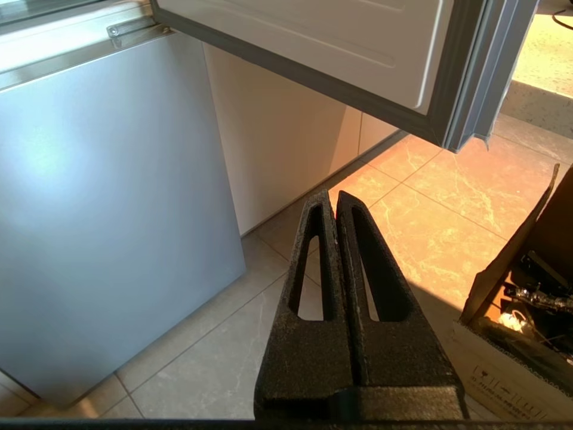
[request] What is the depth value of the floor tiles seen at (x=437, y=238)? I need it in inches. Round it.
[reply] 51 inches.
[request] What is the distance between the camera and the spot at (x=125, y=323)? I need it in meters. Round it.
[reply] 0.96 meters.
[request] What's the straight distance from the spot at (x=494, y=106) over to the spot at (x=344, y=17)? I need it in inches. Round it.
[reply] 7 inches.
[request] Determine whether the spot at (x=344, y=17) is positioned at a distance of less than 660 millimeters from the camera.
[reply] Yes.
